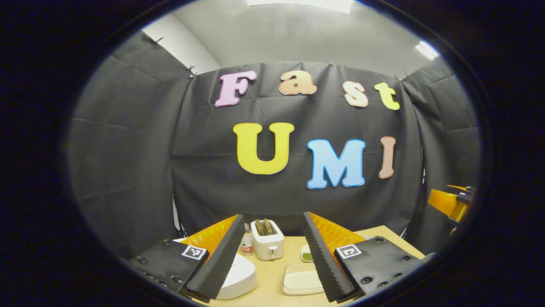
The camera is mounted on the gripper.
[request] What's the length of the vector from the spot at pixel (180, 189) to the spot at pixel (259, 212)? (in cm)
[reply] roughly 51.2 cm
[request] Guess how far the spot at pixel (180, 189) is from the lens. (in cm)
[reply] roughly 69.2 cm
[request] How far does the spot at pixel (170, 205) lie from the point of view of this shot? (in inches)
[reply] roughly 22.1 in
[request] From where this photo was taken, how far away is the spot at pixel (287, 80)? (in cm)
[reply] roughly 68.5 cm
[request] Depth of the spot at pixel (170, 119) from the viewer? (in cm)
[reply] roughly 61.0 cm
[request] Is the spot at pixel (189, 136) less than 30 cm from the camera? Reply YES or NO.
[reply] NO
